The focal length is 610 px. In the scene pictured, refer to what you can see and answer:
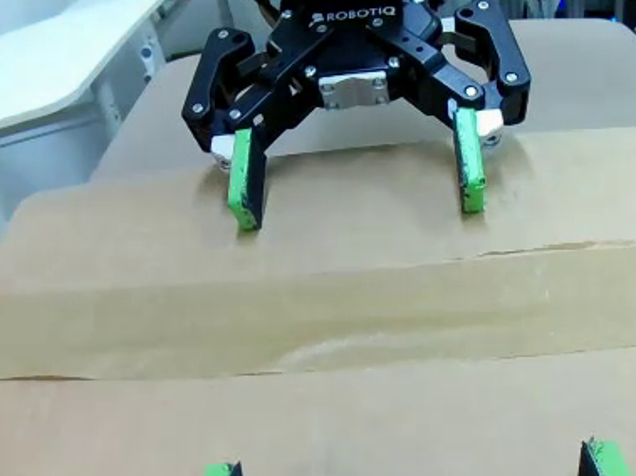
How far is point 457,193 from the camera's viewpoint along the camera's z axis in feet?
0.830

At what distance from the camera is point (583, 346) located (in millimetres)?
167

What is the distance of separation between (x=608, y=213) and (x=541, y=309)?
6.6 cm

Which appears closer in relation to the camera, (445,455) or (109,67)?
(445,455)

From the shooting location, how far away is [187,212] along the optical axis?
0.903ft

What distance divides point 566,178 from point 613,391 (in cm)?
12.0

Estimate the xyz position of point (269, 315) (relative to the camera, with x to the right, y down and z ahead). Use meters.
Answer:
(-0.017, 0.027, 0.212)

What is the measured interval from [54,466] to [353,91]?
195mm

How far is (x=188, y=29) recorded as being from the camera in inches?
101.61

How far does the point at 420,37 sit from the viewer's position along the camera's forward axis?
261mm

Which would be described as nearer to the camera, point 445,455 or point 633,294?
point 445,455

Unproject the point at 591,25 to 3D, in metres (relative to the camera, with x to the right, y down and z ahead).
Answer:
(0.323, -0.262, 0.652)

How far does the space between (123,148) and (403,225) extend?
39.9 cm

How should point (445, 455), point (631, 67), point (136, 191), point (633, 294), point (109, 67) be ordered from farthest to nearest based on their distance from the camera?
point (109, 67) > point (631, 67) > point (136, 191) > point (633, 294) > point (445, 455)

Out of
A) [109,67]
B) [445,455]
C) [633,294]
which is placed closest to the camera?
[445,455]

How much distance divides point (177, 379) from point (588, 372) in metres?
0.126

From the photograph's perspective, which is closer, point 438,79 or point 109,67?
point 438,79

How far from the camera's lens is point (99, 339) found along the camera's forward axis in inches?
8.12

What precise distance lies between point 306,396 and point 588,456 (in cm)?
8.4

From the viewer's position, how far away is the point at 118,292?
0.756 feet

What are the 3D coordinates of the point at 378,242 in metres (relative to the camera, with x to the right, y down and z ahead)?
(0.023, 0.002, 0.235)

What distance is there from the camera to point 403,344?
0.190 meters

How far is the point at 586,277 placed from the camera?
0.191 meters
